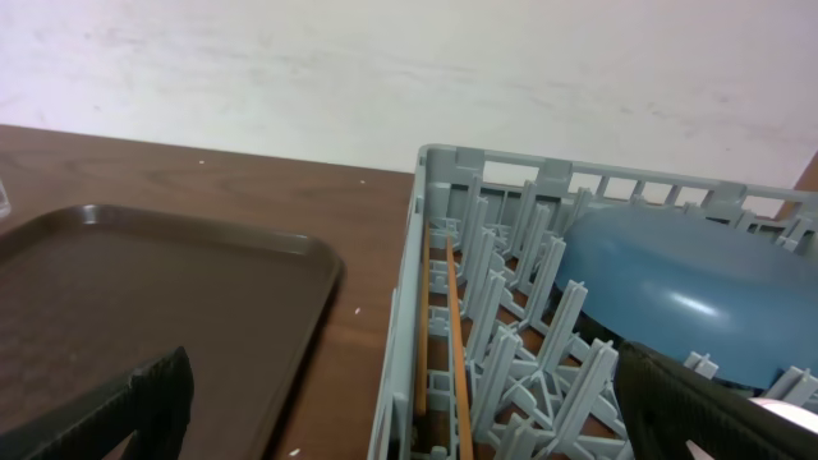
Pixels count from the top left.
Left or right of the claw is the blue plate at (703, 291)? right
How much farther forward along the gripper's axis is the blue plate than the fingertips in millimetres? 141 mm
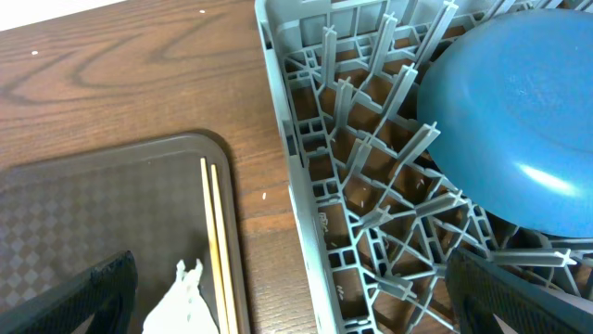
Left or right of the claw is the blue plate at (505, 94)? right
How much farther forward along the gripper's axis is the blue plate than the fingertips in millimetres? 150 mm
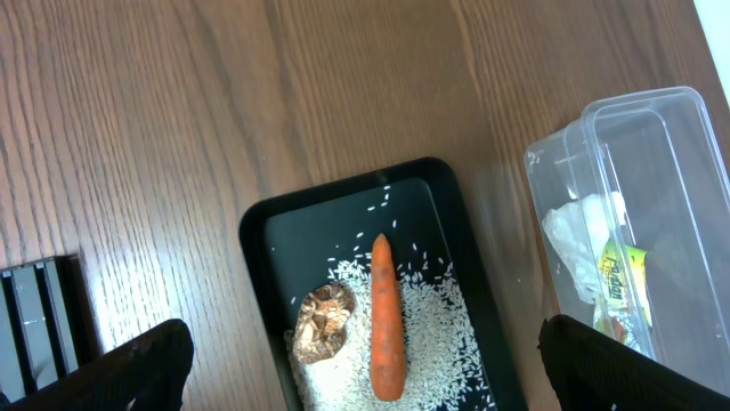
Left or right of the claw is the shallow black tray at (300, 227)? left
How much farther forward along the gripper's axis is the carrot than the fingertips in millimetres? 154 mm
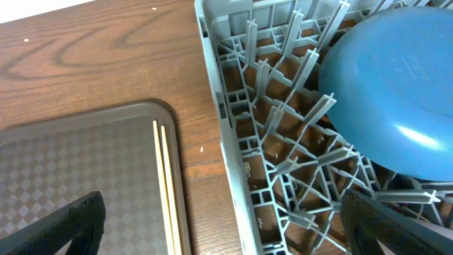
Left or right of the claw is the blue plate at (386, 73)? right
How much farther forward along the gripper's axis is the blue plate than the fingertips in millimetres? 149 mm
